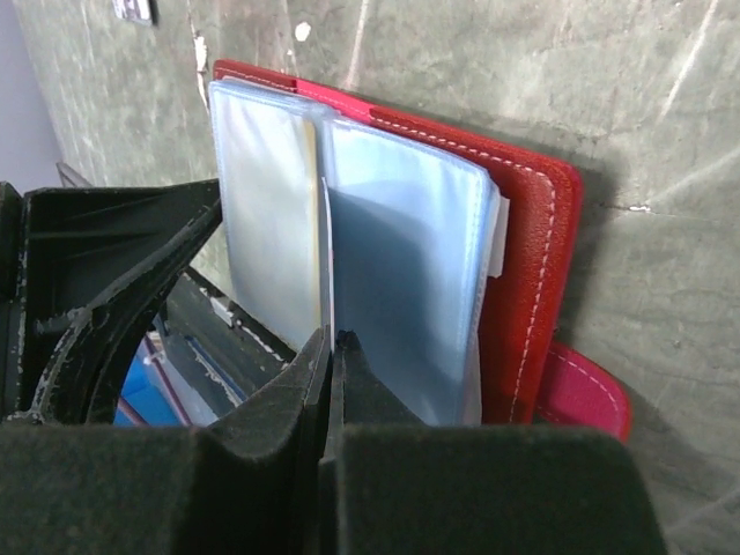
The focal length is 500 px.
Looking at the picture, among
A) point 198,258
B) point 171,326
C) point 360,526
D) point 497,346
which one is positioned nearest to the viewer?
point 360,526

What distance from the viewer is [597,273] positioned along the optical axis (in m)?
0.100

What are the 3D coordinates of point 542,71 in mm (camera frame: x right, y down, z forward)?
(32, -39, 95)

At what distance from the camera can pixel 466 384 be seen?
12.8 cm

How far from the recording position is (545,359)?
0.113m

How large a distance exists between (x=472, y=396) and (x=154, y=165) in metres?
0.267

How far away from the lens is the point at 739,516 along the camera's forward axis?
0.094m

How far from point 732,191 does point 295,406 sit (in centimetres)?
7.8

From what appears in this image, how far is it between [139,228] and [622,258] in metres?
0.185

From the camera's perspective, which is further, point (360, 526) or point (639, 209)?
point (639, 209)

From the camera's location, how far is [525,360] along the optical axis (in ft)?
0.385

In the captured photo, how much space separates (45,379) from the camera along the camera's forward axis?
0.157 meters

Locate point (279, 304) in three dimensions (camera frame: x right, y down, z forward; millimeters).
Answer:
(-37, 11, 200)

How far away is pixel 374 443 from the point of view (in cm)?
3.2

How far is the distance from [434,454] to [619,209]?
77 mm

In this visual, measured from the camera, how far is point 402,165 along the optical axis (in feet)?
0.407

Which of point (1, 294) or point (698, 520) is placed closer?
point (698, 520)

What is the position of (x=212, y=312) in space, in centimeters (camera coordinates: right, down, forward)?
(-10.1, 2.3, 31.7)

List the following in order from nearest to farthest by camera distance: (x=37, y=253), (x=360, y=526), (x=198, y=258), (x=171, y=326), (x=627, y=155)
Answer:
(x=360, y=526) < (x=627, y=155) < (x=37, y=253) < (x=198, y=258) < (x=171, y=326)

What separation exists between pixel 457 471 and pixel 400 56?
111 millimetres

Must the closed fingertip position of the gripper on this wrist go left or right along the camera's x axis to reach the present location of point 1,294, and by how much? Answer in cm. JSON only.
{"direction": "left", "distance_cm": 11.8}

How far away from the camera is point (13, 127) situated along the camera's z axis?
60.6 centimetres

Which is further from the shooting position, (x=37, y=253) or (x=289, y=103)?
(x=37, y=253)

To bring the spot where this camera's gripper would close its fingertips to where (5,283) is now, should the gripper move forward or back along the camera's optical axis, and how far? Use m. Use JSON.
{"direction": "forward", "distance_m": 0.022}

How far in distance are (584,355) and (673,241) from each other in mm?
32

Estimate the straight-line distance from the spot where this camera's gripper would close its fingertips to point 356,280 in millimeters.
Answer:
20

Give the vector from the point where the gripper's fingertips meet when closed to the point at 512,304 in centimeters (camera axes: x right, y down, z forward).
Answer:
(4.3, -1.2, -3.4)
